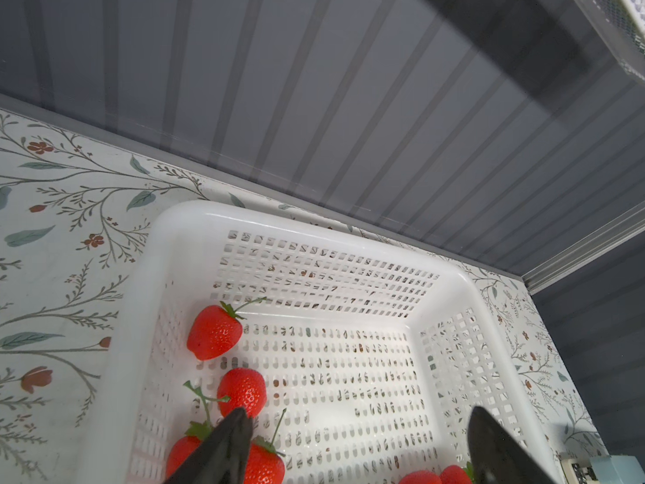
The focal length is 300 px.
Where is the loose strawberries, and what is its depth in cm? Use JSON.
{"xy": [242, 392], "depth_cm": 23.2}
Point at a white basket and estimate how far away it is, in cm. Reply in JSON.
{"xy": [190, 218], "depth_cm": 21.6}
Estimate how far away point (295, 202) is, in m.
0.45
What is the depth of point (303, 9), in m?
0.29
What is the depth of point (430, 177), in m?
0.48
